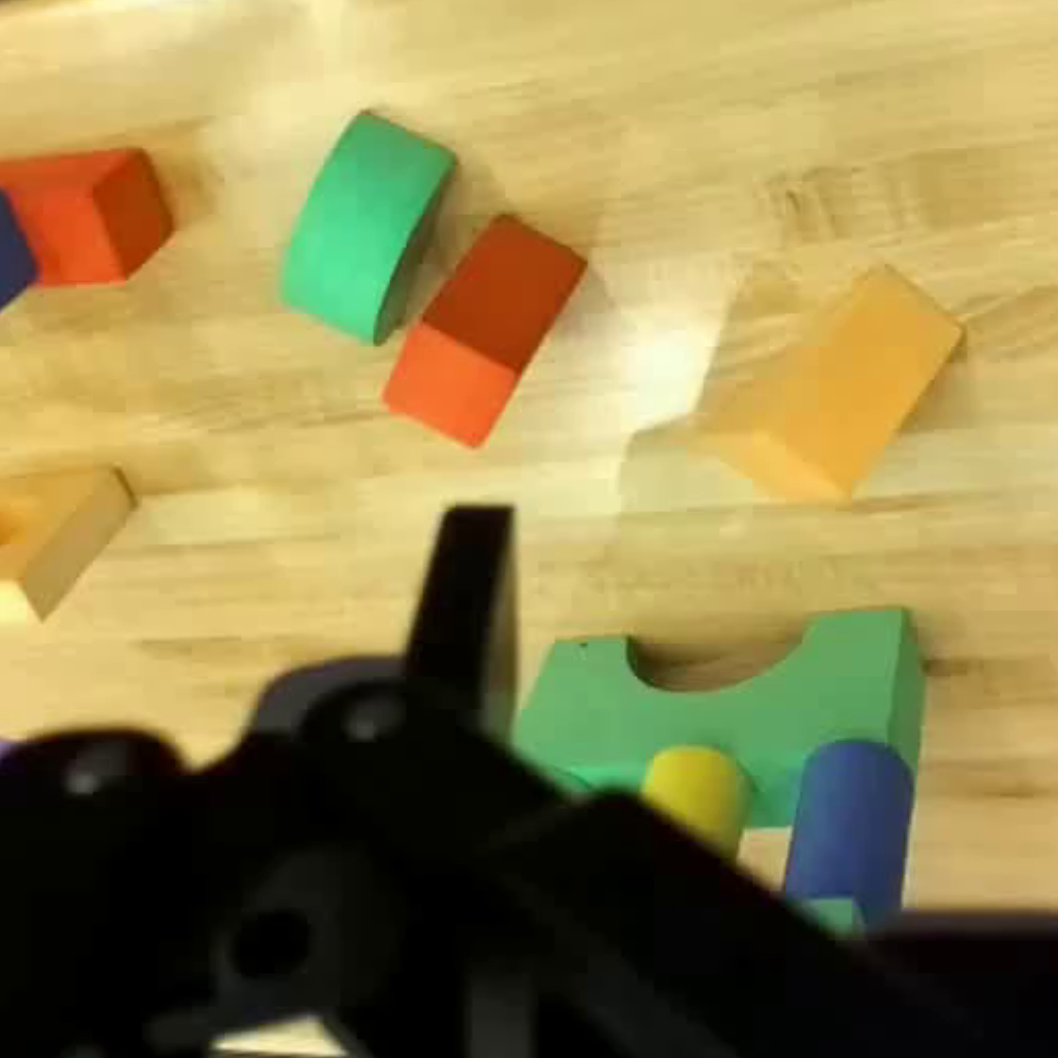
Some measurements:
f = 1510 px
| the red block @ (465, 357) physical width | 36 millimeters |
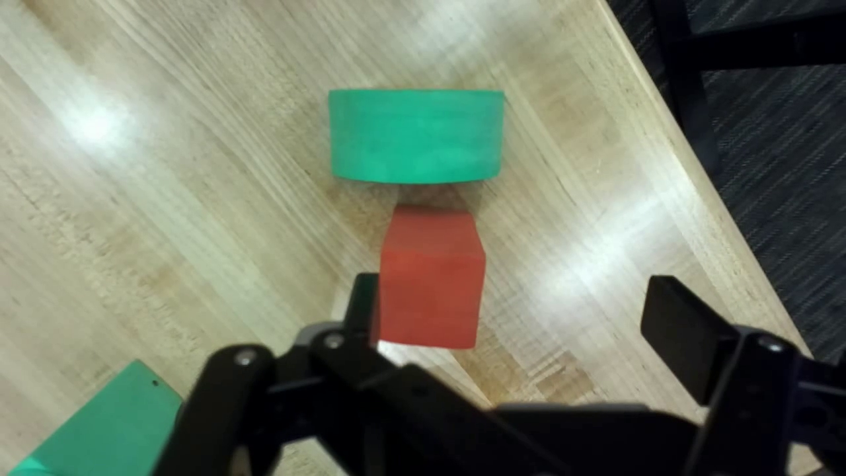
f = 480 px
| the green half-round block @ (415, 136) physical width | 37 millimeters |
